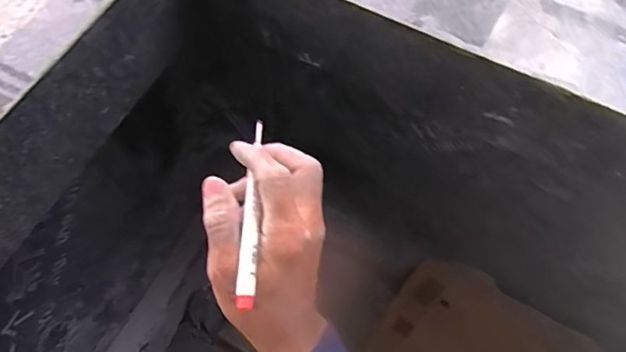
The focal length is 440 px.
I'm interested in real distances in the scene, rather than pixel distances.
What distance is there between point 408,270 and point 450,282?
0.121m

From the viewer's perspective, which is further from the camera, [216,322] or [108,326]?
[216,322]

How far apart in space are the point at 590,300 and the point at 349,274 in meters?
0.586

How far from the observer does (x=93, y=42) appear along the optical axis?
1.670 feet

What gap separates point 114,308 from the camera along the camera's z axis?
104.3 centimetres

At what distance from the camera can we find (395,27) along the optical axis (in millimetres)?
524

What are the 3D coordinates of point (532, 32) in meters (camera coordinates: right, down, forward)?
(0.256, -0.168, 0.515)

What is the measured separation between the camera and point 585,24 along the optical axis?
1.696 feet

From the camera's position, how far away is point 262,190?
0.277m

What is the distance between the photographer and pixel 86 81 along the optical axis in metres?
0.524

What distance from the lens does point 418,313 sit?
4.326 feet

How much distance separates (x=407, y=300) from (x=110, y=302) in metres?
0.812

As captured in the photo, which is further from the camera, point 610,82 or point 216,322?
point 216,322

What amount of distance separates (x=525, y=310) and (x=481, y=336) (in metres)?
0.150

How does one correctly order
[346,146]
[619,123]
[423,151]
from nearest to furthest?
[619,123] < [423,151] < [346,146]

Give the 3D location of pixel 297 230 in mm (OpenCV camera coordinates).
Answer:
(-10, 34, 276)

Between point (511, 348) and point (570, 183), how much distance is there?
29.87 inches

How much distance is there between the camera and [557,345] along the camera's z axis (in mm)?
1135

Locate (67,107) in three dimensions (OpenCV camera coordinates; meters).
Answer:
(-0.288, -0.080, 0.516)

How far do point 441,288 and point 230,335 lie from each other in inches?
25.34

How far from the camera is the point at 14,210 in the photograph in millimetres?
511

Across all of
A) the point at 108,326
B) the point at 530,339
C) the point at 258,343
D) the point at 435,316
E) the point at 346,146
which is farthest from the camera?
the point at 435,316
